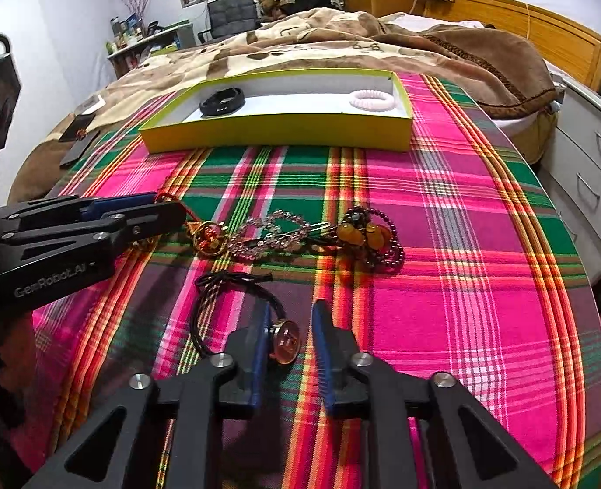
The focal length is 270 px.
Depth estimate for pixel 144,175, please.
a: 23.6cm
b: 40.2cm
a
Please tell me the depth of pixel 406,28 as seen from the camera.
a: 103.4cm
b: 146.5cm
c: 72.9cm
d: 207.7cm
a
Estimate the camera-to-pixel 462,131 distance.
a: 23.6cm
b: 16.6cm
a
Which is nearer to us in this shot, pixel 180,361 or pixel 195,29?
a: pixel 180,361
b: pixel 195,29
a
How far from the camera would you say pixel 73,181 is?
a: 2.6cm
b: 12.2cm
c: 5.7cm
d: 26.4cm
d
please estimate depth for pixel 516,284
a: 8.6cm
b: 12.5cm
b
